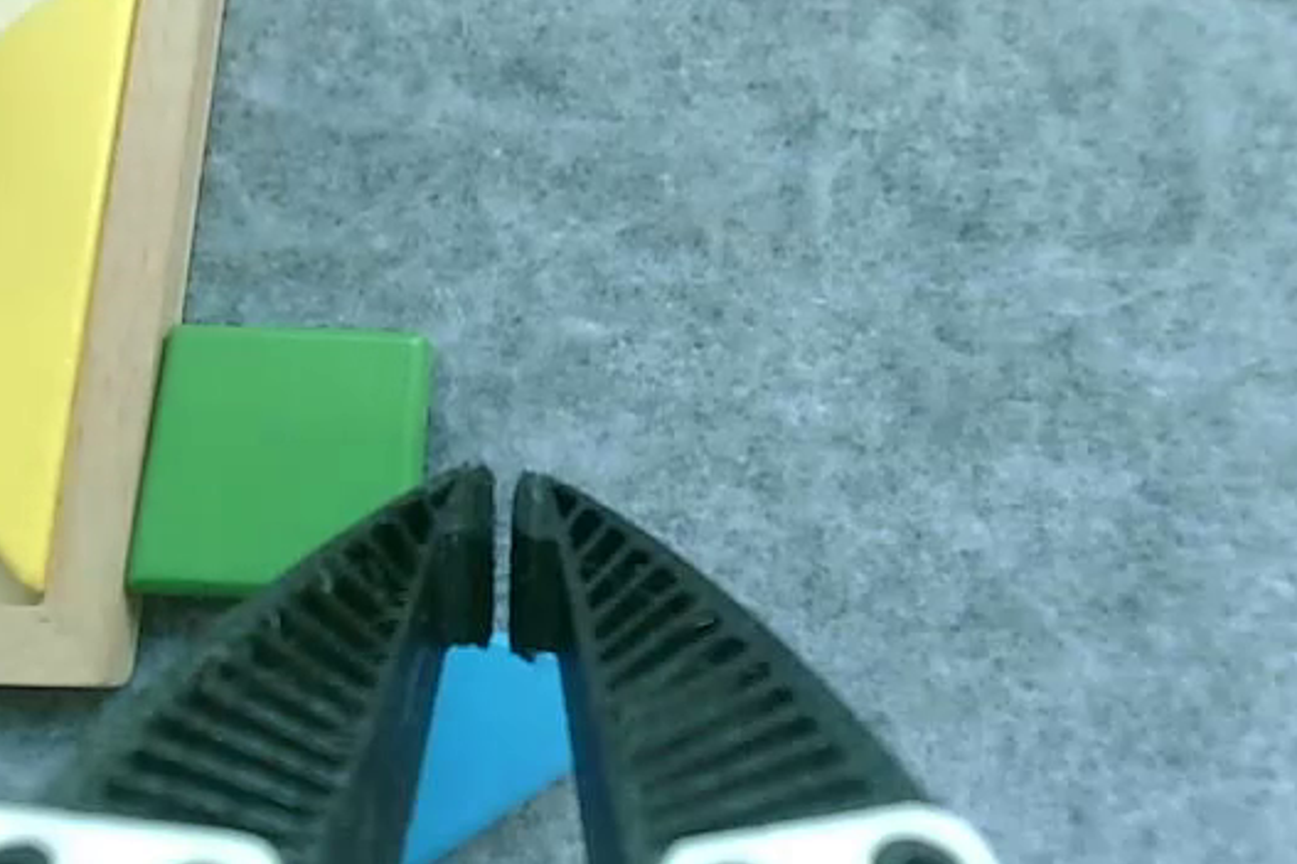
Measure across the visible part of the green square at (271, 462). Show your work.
True size ≈ 3.6 cm
Endpoints: (148, 457), (424, 469)
Size in the image = √((424 − 148)² + (469 − 457)²) = 276 px
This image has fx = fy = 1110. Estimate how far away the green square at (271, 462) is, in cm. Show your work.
Distance from the camera = focal length × true size ÷ size in the image = 1110 × 3.6 ÷ 276 = 14.5 cm
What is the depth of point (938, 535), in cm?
15.0
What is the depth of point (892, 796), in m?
0.081
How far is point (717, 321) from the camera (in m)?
0.159
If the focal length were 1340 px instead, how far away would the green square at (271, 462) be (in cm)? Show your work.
Distance from the camera = focal length × true size ÷ size in the image = 1340 × 3.6 ÷ 276 = 17.5 cm
